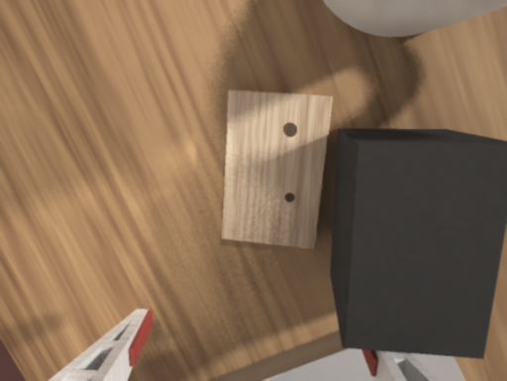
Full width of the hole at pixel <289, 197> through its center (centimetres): 0.4 cm
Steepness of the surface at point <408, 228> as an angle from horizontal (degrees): 0°
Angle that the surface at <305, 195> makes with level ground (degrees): 0°
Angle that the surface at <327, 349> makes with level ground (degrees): 90°
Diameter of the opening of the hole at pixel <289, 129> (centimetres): 0.6 cm
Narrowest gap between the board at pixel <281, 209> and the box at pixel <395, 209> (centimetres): 0.4 cm
